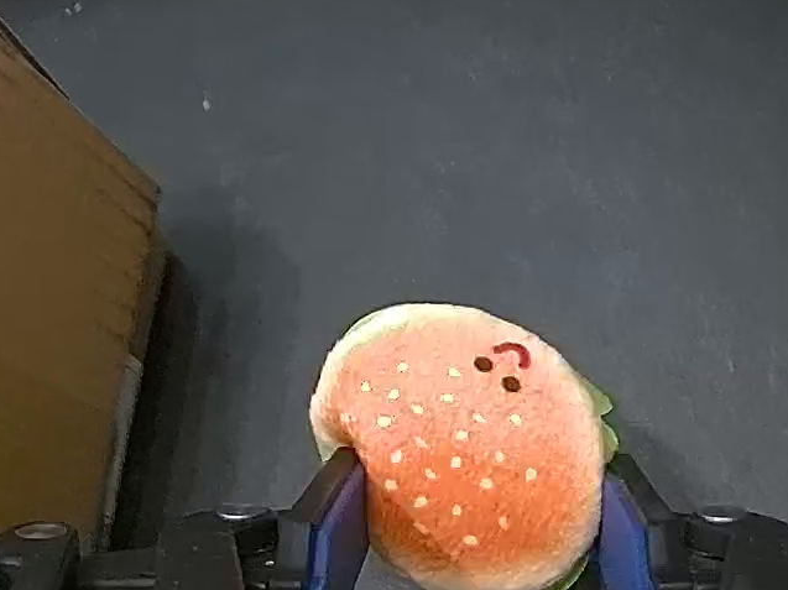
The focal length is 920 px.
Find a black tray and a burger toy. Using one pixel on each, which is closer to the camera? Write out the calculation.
Black tray: at (704, 83), depth ≈ 24.1 cm
Burger toy: at (484, 447), depth ≈ 12.6 cm
Compare the depths: 12.6 < 24.1
Closer to the camera: burger toy
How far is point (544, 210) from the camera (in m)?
0.23
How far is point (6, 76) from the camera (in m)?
0.17
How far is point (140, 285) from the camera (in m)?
0.22
